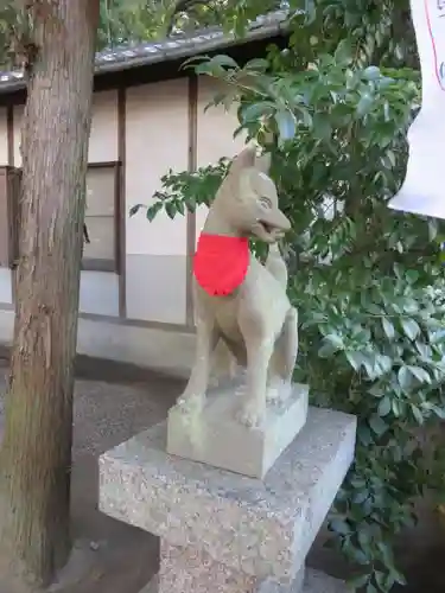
Question: Roughly how far is the stone fox statue seen at x=243, y=289 from the red bib seen at x=221, y=263 in the actual scene?
Answer: Estimated: 0.09 m.

Question: How far back from the stone fox statue seen at x=243, y=289 is the spot at x=70, y=272 along the optical axis?
Answer: Just about 0.84 m.

Question: How far back from the lens is the granite base block seen at x=233, y=498?
Answer: Around 1.69 m.

Question: what is distance of the stone pedestal seen at x=235, y=437 to the camera
Answer: Around 1.78 m.

